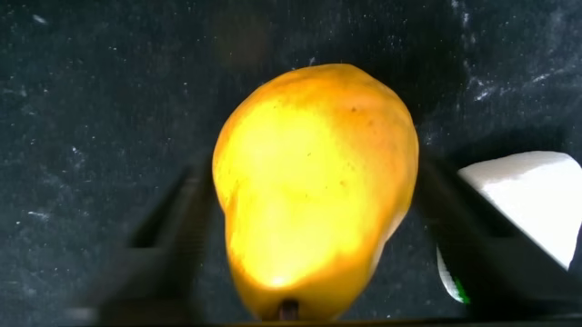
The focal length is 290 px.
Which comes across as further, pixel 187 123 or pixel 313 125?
pixel 187 123

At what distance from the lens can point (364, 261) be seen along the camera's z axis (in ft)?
0.23

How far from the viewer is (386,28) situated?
11.2 cm

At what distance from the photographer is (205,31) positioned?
0.11 meters

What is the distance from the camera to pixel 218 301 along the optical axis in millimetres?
176

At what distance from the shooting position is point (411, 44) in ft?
0.38

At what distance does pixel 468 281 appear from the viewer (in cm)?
7.5

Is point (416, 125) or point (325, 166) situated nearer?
point (325, 166)

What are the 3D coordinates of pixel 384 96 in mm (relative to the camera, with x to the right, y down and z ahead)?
(28, -19, 84)

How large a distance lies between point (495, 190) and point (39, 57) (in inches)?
7.70

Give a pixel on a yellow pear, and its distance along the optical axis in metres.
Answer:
[314,182], 0.071 metres

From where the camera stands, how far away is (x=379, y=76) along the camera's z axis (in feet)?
0.40

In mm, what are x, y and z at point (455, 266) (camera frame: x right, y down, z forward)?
(47, 29, 81)

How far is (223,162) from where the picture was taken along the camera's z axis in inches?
3.57

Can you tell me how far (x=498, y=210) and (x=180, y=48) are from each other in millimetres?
119

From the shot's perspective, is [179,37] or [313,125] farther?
[179,37]

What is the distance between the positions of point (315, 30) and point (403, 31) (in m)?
0.03

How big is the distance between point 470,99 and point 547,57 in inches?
1.30
